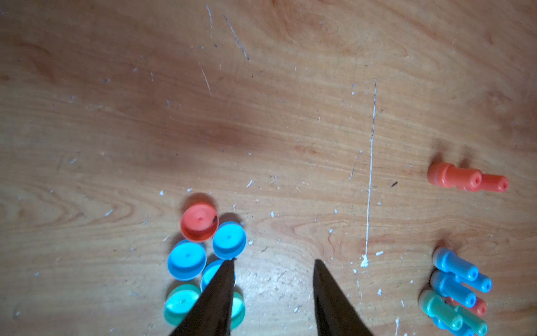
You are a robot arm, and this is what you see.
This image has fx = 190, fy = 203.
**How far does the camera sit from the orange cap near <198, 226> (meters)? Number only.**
0.144

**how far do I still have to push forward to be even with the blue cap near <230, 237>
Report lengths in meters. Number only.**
0.046

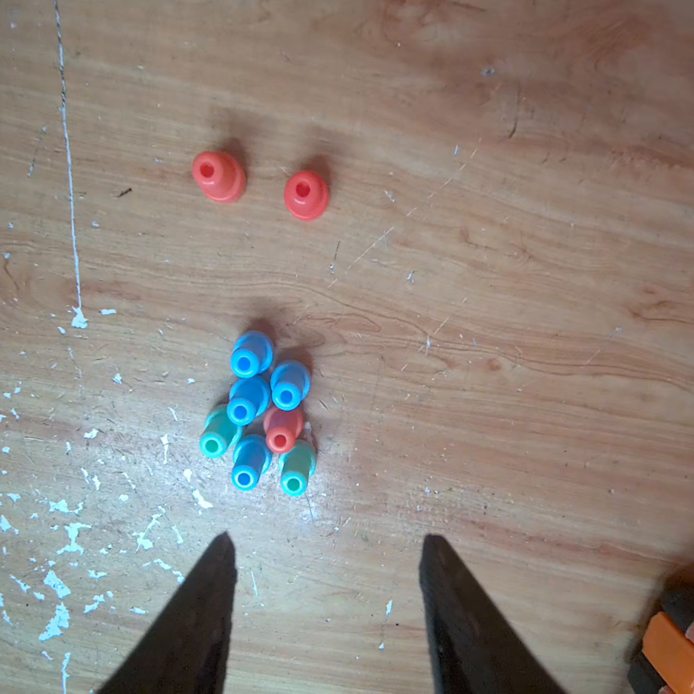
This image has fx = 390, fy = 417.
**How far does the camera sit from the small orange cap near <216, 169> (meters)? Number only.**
0.206

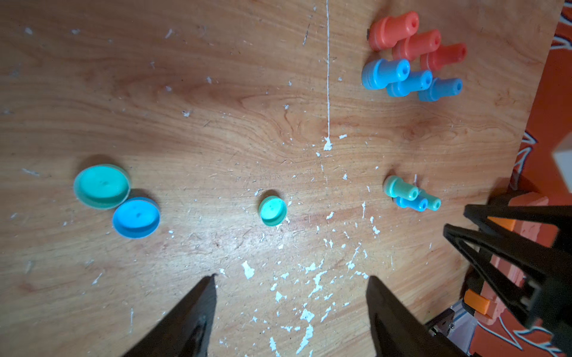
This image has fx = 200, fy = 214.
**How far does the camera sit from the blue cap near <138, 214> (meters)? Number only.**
0.140

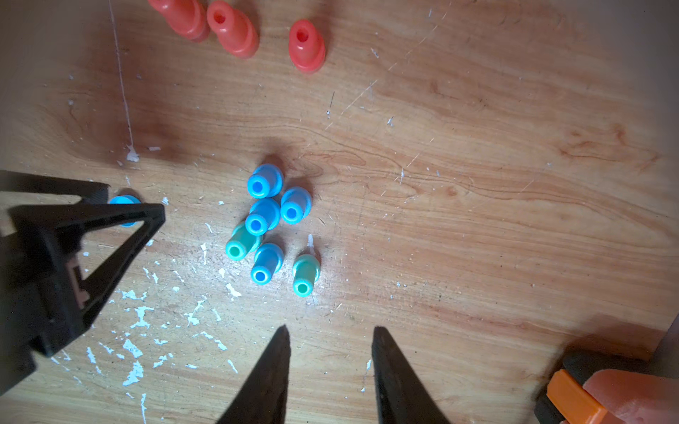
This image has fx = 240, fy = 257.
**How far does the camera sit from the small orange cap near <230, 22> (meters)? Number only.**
0.148

